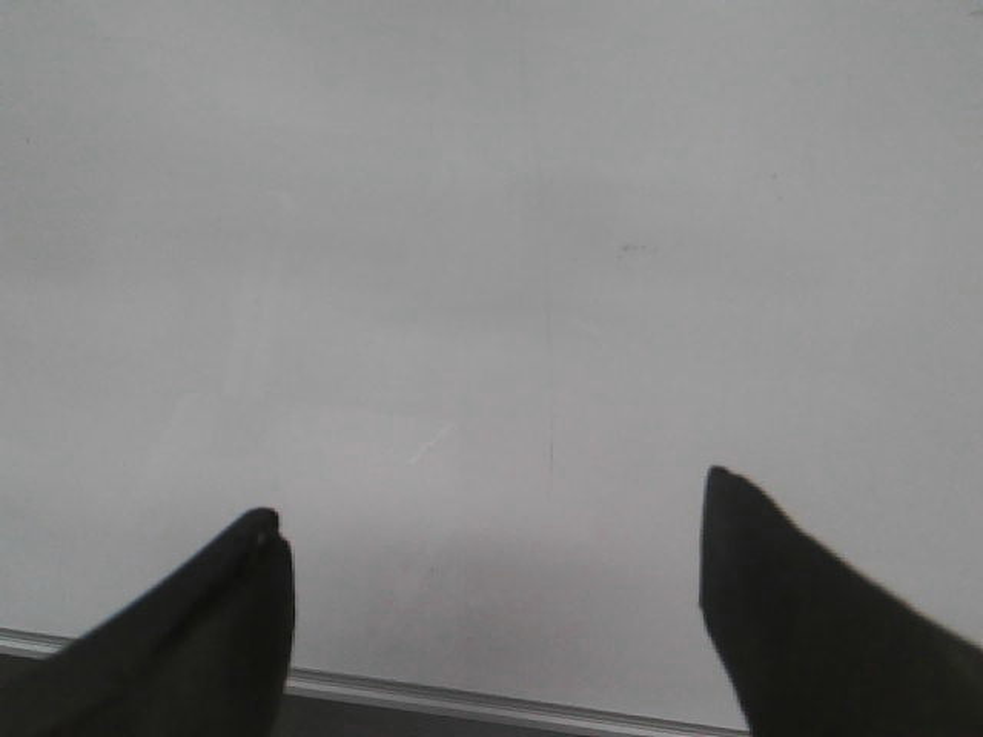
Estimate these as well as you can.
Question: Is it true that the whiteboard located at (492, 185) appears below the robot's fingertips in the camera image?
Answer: No

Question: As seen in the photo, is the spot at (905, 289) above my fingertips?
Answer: Yes

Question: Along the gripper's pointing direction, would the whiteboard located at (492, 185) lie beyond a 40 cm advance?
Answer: No

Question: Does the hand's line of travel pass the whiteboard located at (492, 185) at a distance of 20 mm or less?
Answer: No

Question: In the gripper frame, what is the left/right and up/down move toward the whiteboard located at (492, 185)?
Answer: Left 0.2 cm; up 3.0 cm

